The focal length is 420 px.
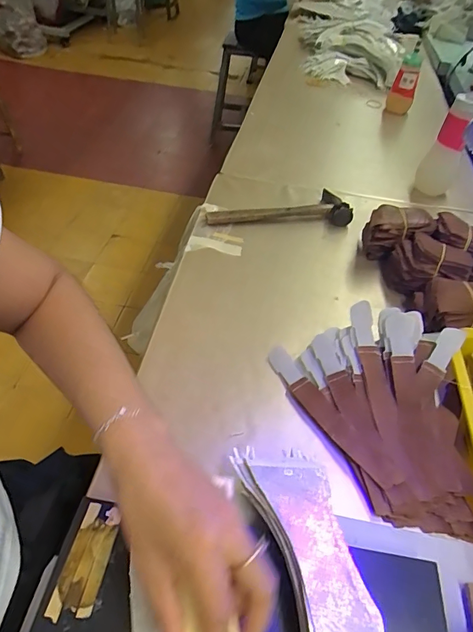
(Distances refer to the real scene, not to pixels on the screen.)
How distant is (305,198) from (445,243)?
0.286m

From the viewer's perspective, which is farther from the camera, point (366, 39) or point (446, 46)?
point (446, 46)

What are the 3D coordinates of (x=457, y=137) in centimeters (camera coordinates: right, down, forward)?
(40.6, -32.6, 76.7)

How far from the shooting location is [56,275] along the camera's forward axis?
37.1 cm

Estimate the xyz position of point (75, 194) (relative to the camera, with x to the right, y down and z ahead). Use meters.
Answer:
(-0.739, -0.557, 1.928)

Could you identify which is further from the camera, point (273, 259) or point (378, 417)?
point (273, 259)

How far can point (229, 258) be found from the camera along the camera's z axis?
64.2cm

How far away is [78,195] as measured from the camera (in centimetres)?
193.4

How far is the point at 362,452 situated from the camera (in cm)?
41.9

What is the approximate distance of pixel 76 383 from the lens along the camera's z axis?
0.321 m

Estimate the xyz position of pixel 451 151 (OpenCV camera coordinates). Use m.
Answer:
(0.399, -0.305, 0.778)

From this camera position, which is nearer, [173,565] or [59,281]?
[173,565]

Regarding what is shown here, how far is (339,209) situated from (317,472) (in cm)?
46.8

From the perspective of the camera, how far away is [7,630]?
32.7cm

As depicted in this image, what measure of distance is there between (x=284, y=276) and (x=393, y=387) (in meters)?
0.237

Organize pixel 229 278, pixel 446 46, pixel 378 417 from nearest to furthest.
pixel 378 417 → pixel 229 278 → pixel 446 46

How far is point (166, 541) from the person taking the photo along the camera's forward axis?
0.819 ft

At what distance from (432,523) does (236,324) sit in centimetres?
30.8

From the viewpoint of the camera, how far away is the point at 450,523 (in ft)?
1.273

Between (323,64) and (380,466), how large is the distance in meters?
1.229

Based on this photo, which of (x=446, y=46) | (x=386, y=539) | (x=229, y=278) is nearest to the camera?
(x=386, y=539)

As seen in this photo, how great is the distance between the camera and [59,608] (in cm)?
30.7
